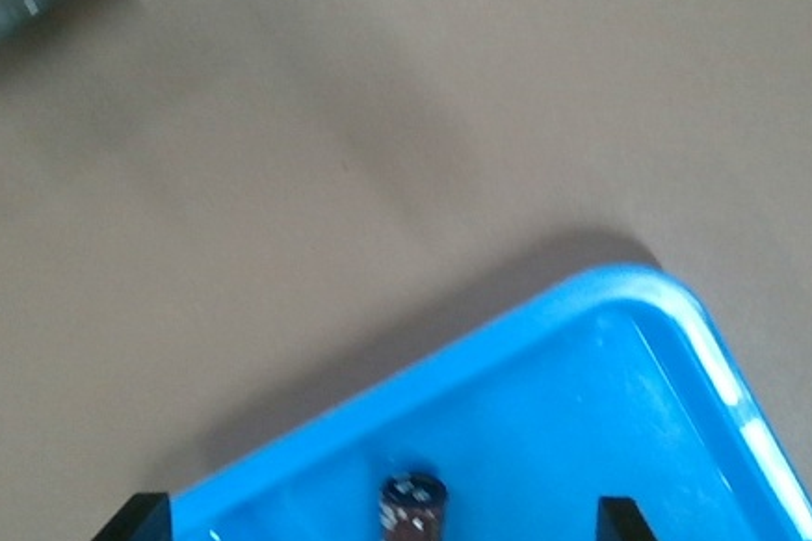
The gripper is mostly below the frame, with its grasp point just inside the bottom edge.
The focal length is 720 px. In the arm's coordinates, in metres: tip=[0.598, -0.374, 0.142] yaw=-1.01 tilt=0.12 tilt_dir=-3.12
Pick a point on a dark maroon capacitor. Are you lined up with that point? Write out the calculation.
Dark maroon capacitor: pixel (413, 497)
Spot straight below the gripper: (420, 368)
Offset right in the picture: about -0.005 m
Offset up in the picture: about -0.061 m
Picture right, in the arm's axes = (cos(yaw), sin(yaw)) = (cos(-1.01), sin(-1.01)) = (0.532, -0.847)
Picture up, in the arm's axes = (-sin(yaw), cos(yaw)) = (0.847, 0.532)
Move = offset right * picture right + offset up * picture up = -0.005 * (0.532, -0.847) + (-0.061) * (0.847, 0.532) = (-0.054, -0.028) m
New position = tip + move = (0.598, -0.374) + (-0.054, -0.028) = (0.544, -0.402) m
Distance to move = sqrt((-0.054)^2 + (-0.028)^2) = 0.061 m
Lined up (within 0.02 m)? 0.061 >= 0.02, so no
